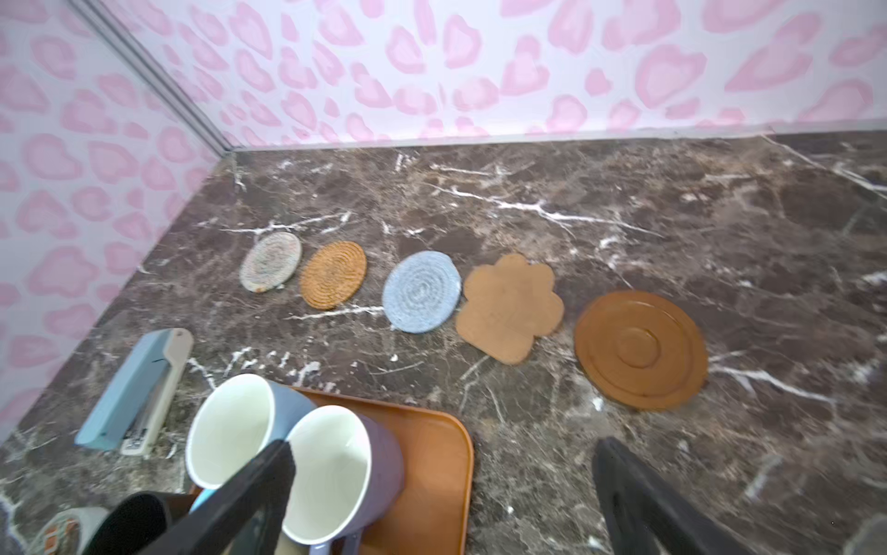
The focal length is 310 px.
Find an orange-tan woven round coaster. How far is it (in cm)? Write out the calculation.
Position in the image: (334, 272)
Endpoints: (306, 301), (360, 247)
Apparent size = √((360 − 306)² + (301 − 247)²) = 76 px
Actual size ≈ 10.5 cm
Distance from the camera = focal length × actual size ÷ apparent size = 310 × 10.5 ÷ 76 = 42.8 cm
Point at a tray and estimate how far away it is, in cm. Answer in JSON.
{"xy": [423, 527], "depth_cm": 27.9}
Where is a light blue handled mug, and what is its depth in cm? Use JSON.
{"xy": [254, 409], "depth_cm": 31.7}
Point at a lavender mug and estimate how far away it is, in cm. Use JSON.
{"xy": [346, 452], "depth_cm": 31.3}
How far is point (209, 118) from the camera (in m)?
0.712
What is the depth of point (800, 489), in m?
0.231
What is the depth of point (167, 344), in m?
0.432
